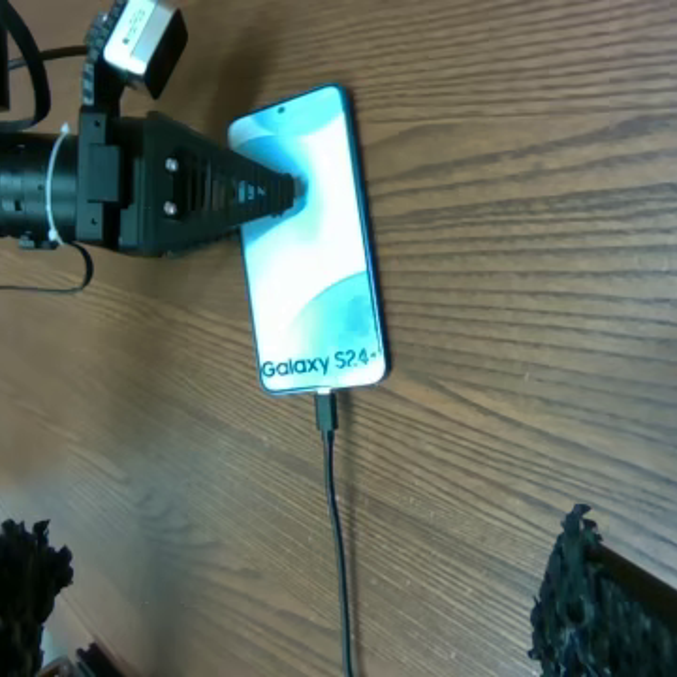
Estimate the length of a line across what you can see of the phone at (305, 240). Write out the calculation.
Real span ≈ 15.9 cm
Edges: (286, 100), (326, 387)
Span in the image = √((326 - 286)² + (387 - 100)²) = 290 px
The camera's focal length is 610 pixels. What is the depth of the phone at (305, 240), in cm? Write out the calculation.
Depth = focal length · real span / span in the image = 610 · 15.9 / 290 = 33.4 cm
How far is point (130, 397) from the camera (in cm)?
51.3
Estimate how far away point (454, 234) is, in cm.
28.2
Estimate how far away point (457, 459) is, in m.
0.289
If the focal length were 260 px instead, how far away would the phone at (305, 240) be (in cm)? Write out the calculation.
Depth = focal length · real span / span in the image = 260 · 15.9 / 290 = 14.3 cm
